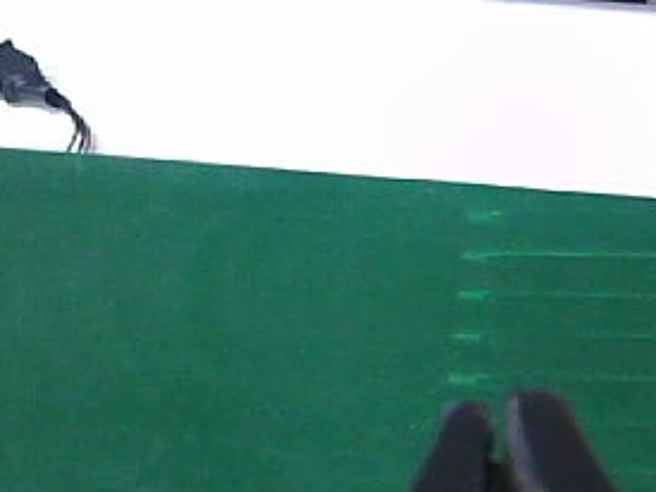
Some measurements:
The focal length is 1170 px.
1. What's the camera depth reading for the spot at pixel [525, 80] in m? Tell me briefly.
The camera is 0.510 meters from the spot at pixel [525, 80].
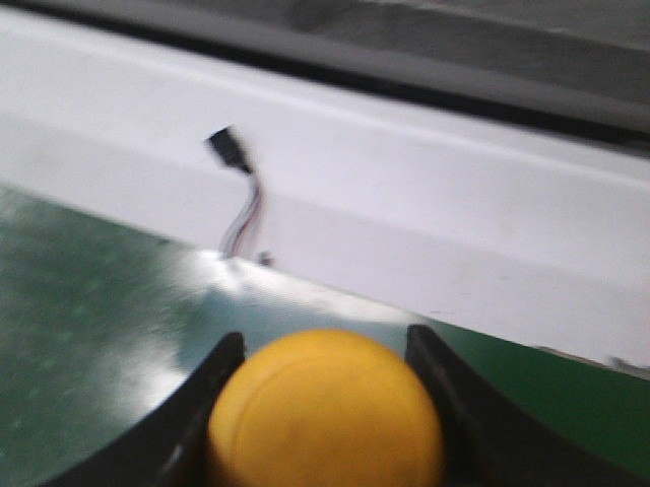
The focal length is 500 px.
2. What's the camera depth reading for the spot at pixel [537, 385] in m? Tell me briefly.
The camera is 0.226 meters from the spot at pixel [537, 385].
